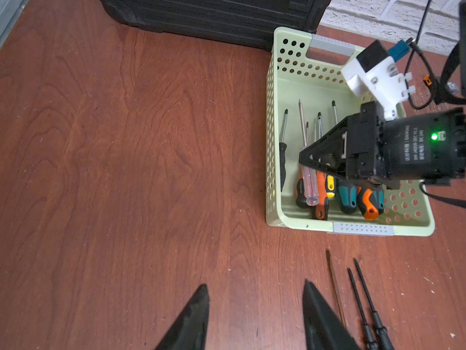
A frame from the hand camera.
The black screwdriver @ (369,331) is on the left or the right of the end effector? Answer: right
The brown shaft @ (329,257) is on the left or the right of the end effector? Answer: right
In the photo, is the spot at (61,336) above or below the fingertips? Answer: Below.
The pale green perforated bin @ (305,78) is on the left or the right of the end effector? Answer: right
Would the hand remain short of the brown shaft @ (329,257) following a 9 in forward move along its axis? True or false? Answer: False.
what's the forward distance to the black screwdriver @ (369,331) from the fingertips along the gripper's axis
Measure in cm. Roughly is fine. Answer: 8
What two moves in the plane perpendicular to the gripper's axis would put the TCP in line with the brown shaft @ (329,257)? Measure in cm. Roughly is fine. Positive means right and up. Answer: [10, -15]
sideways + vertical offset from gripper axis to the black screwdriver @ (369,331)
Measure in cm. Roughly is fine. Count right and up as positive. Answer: [14, -21]
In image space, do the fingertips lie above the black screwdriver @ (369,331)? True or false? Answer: True.
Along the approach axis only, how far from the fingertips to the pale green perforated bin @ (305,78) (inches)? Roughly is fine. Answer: 15
